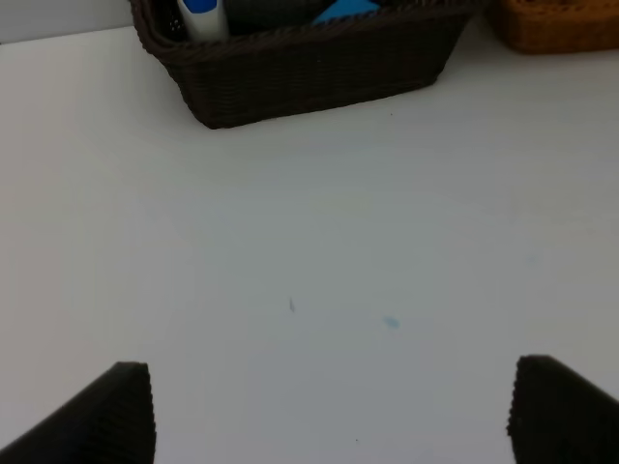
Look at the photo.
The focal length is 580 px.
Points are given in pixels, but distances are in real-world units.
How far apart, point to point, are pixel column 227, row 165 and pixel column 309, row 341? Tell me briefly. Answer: Around 17.7 cm.
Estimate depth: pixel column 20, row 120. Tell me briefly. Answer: 52.1 cm, roughly.
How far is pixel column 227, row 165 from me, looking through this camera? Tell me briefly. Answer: 49.6 cm.
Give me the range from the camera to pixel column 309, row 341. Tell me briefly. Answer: Maybe 40.0 cm.
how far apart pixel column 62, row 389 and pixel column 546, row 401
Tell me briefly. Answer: About 34.5 cm apart.
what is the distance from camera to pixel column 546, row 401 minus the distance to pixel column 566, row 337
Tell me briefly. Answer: Just about -29.8 cm.
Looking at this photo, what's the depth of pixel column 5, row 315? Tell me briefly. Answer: Close to 40.6 cm.
